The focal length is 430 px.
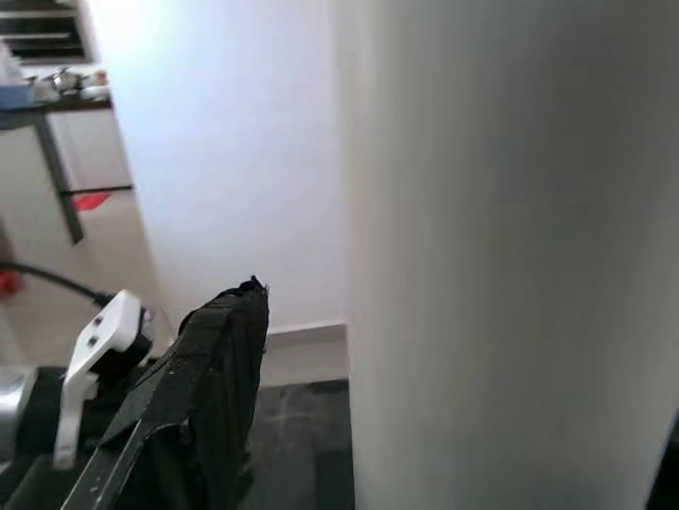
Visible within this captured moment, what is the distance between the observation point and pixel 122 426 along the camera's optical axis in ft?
0.208

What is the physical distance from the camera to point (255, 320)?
9.2 cm

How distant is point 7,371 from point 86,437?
0.060 metres

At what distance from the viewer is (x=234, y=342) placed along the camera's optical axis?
0.260 feet

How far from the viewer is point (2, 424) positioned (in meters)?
0.246

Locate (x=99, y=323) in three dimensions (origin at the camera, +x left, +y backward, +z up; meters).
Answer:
(0.153, -0.270, -0.047)

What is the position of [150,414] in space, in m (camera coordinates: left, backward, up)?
(0.028, -0.061, -0.024)

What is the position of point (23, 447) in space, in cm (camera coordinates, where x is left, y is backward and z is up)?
(18.8, -25.3, -11.7)

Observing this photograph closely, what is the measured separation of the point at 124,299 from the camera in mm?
271

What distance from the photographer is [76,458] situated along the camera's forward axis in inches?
10.48

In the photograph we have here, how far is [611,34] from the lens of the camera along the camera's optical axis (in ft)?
0.258

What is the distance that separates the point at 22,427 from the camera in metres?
0.251

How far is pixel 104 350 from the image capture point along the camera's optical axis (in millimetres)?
258

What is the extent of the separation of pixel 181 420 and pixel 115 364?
0.789 ft

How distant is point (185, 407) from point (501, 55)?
0.084 meters
